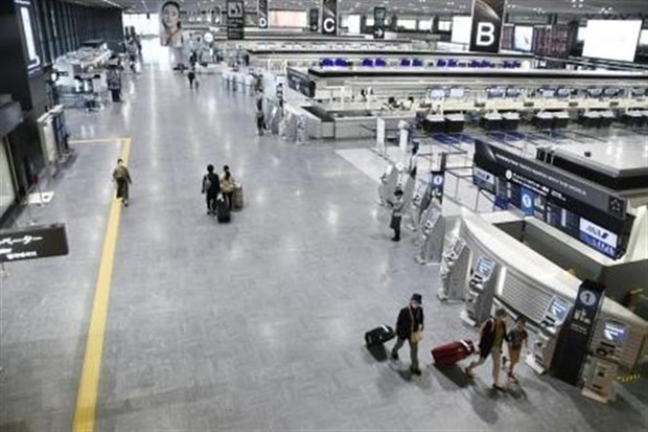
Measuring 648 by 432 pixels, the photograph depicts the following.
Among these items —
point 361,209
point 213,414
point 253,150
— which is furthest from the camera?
point 253,150

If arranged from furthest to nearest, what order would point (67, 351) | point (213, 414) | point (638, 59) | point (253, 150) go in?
point (638, 59), point (253, 150), point (67, 351), point (213, 414)

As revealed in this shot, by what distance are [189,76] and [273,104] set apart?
12.3 metres

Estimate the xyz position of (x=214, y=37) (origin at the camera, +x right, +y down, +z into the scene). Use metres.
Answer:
(-9.80, -16.04, 47.38)

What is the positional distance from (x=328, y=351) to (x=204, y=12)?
2585 inches

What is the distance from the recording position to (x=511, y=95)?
22.8 meters

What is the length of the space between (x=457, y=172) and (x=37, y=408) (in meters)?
12.6

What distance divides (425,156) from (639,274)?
368 inches

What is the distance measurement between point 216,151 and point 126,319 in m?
10.7

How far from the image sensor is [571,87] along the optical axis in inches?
941

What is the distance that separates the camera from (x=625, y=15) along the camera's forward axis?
3388cm

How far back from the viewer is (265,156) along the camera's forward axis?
17.6 metres

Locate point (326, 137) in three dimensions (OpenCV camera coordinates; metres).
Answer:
(0.10, -3.01, 20.25)

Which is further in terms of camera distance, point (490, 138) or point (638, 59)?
point (638, 59)

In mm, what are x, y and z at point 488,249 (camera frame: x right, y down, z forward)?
(2656, 540, 8516)

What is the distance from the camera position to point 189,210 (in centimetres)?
1276

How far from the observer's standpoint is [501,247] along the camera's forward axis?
8.62 metres

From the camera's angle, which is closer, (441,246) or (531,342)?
(531,342)

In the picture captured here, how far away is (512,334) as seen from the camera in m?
6.84

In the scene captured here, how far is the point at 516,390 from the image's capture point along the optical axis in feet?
22.5

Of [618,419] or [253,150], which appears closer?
[618,419]

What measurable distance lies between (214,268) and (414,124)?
13.9m

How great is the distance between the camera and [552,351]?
23.6ft
